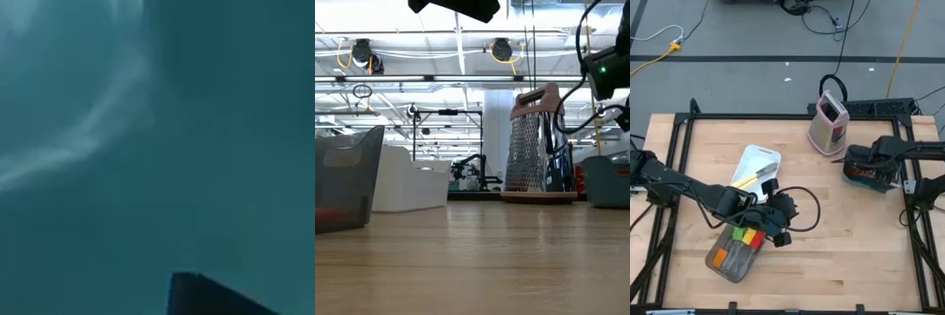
What is the depth value of point x=98, y=126?

That's 19.5 centimeters.

What's the z-distance of point x=33, y=271 from the camera?

It's 17.9 centimeters away.

What's the distance from my viewpoint to point x=94, y=166?

19.5 centimeters, roughly.

